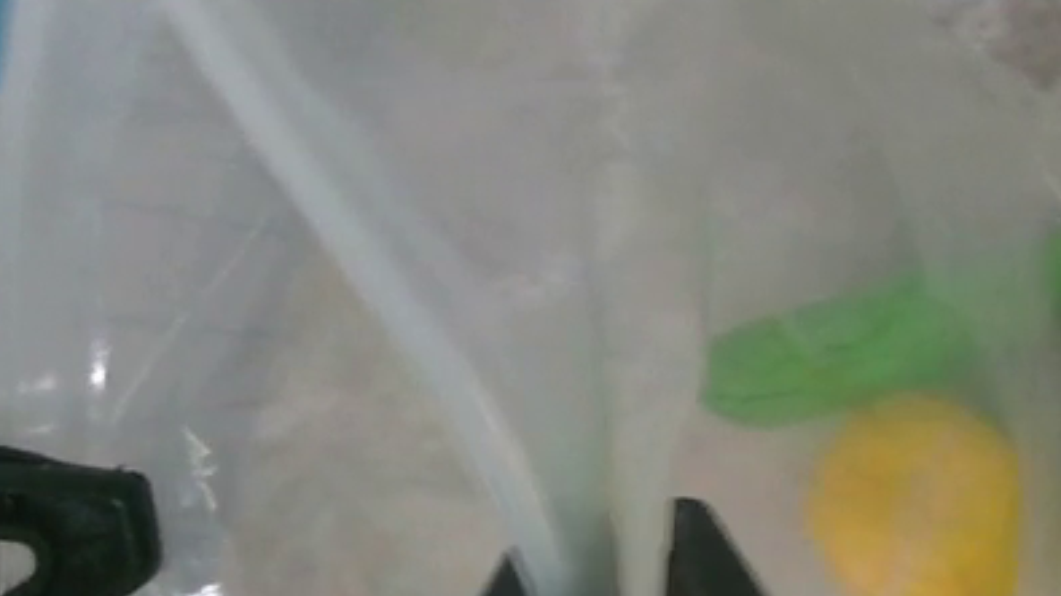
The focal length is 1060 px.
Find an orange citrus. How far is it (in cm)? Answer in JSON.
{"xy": [917, 522], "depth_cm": 32.3}
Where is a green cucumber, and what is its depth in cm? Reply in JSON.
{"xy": [885, 339], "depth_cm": 35.4}
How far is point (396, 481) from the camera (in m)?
0.550
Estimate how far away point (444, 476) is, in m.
0.525
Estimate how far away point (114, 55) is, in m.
0.616
